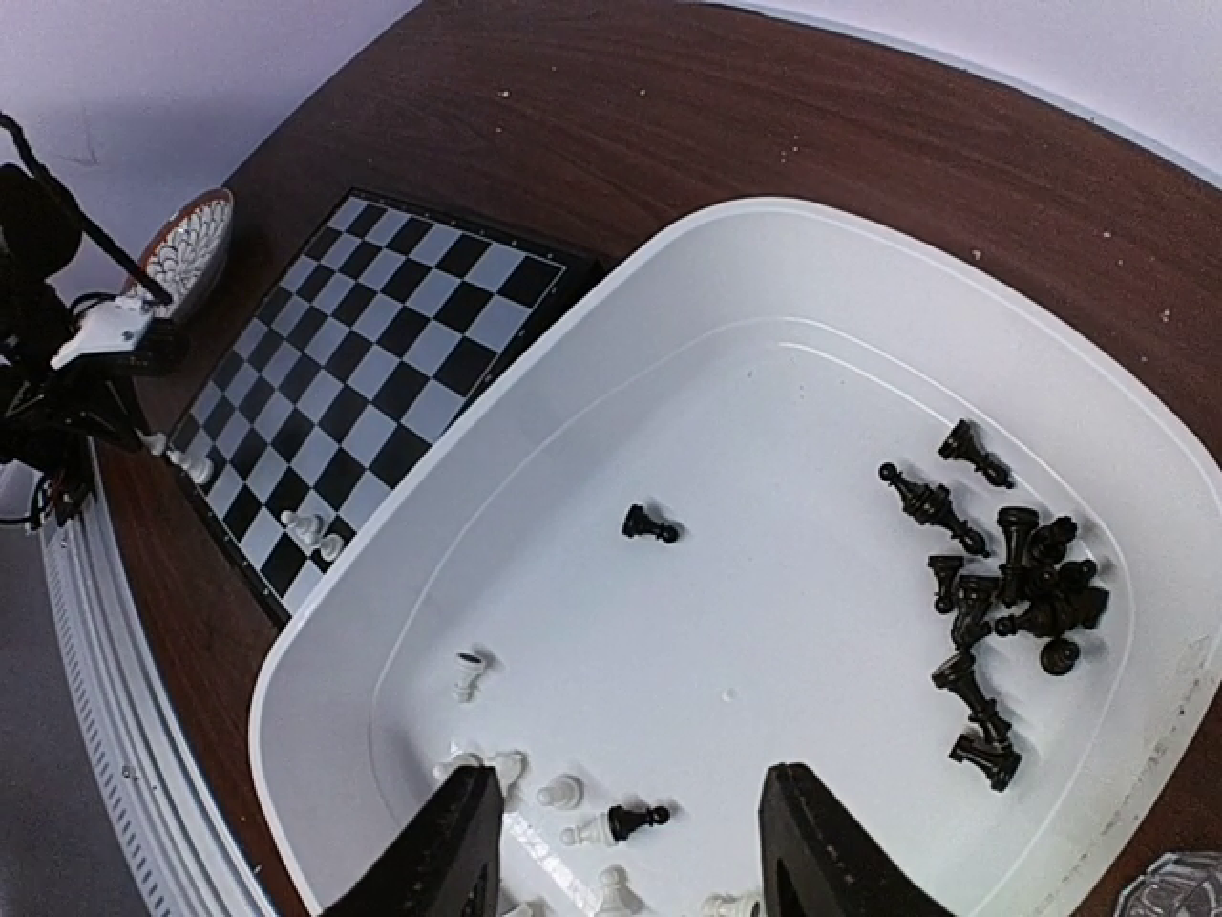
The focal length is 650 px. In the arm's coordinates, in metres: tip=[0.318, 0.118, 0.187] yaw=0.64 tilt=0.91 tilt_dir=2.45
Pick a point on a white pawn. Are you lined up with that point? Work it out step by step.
White pawn: pixel (562, 793)
Going straight down, the gripper lands at: (755, 768)
Offset right in the picture ≈ -0.082 m
Offset up in the picture ≈ -0.010 m
Picture right, in the arm's axes = (cos(yaw), sin(yaw)) = (cos(0.64), sin(0.64)) = (0.802, 0.597)
Picture up, in the arm's axes = (-sin(yaw), cos(yaw)) = (-0.597, 0.802)
Move = offset right · picture right + offset up · picture up = -0.082 · (0.802, 0.597) + (-0.010) · (-0.597, 0.802) = (-0.060, -0.057) m
Goal = tip + move = (0.318, 0.118) + (-0.060, -0.057) = (0.258, 0.061) m
Length of the move = √((-0.060)² + (-0.057)²) = 0.083 m
Lined up (within 0.02 m)? 0.083 ≥ 0.02, so no
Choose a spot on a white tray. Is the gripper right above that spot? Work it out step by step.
White tray: pixel (783, 344)
Going straight down, the gripper lands at: (755, 768)
Offset right in the picture ≈ 0.032 m
Offset up in the picture ≈ 0.193 m
Picture right, in the arm's axes = (cos(yaw), sin(yaw)) = (cos(0.64), sin(0.64)) = (0.802, 0.597)
Picture up, in the arm's axes = (-sin(yaw), cos(yaw)) = (-0.597, 0.802)
Move = offset right · picture right + offset up · picture up = 0.032 · (0.802, 0.597) + 0.193 · (-0.597, 0.802) = (-0.090, 0.174) m
Goal = tip + move = (0.318, 0.118) + (-0.090, 0.174) = (0.228, 0.292) m
Length of the move = √((-0.090)² + 0.174²) = 0.196 m
Lined up (within 0.02 m)? 0.196 ≥ 0.02, so no
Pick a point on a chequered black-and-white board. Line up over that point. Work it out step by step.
Chequered black-and-white board: pixel (409, 304)
Going straight down, the gripper lands at: (755, 768)
Offset right in the picture ≈ -0.191 m
Offset up in the picture ≈ 0.272 m
Picture right, in the arm's axes = (cos(yaw), sin(yaw)) = (cos(0.64), sin(0.64)) = (0.802, 0.597)
Picture up, in the arm's axes = (-sin(yaw), cos(yaw)) = (-0.597, 0.802)
Move = offset right · picture right + offset up · picture up = -0.191 · (0.802, 0.597) + 0.272 · (-0.597, 0.802) = (-0.316, 0.104) m
Goal = tip + move = (0.318, 0.118) + (-0.316, 0.104) = (0.002, 0.222) m
Length of the move = √((-0.316)² + 0.104²) = 0.333 m
Lined up before the move (within 0.02 m)? 0.333 ≥ 0.02, so no
